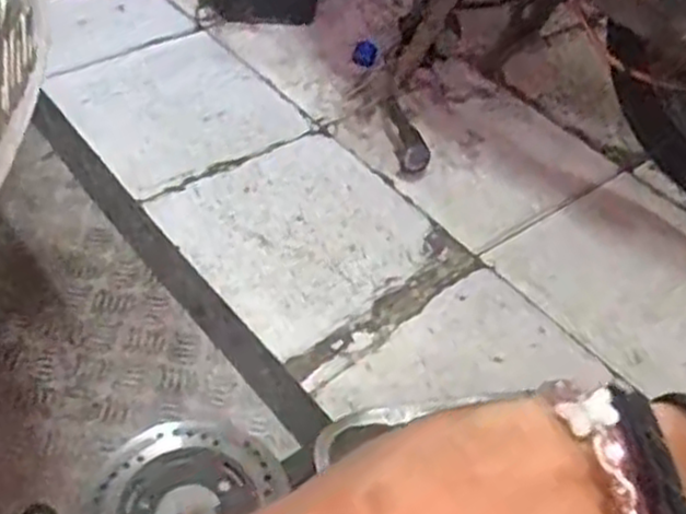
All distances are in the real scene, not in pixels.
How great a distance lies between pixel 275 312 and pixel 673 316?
45.1 centimetres

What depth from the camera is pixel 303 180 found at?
1029 mm

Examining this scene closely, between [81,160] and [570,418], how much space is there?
0.887 metres

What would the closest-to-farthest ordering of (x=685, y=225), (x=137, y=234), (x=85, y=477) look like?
(x=85, y=477)
(x=137, y=234)
(x=685, y=225)

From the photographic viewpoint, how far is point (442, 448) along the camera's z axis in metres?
0.203

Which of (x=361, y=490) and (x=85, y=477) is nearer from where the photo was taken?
(x=361, y=490)

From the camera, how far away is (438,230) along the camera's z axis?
3.238 feet

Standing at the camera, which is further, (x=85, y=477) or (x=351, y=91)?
(x=351, y=91)

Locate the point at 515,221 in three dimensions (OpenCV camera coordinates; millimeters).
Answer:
(216, -44, 1000)

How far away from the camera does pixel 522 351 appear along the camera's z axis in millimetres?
868

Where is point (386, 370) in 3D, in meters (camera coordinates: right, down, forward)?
(0.045, 0.117, 0.827)

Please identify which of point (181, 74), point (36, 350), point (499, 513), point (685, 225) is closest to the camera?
point (499, 513)

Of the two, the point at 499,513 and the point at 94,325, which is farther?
the point at 94,325

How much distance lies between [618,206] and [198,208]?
1.805ft

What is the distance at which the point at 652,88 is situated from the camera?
0.908 metres

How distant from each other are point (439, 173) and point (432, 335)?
27.5cm

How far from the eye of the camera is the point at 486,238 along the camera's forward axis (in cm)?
97.7

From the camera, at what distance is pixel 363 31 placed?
1.293 meters

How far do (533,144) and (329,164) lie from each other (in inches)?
11.57

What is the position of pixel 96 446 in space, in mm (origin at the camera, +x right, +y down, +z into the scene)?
(-225, 174, 729)

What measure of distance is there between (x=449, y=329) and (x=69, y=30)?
0.753 meters

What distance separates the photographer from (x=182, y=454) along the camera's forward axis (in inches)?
28.48

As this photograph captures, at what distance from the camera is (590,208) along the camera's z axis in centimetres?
105.6
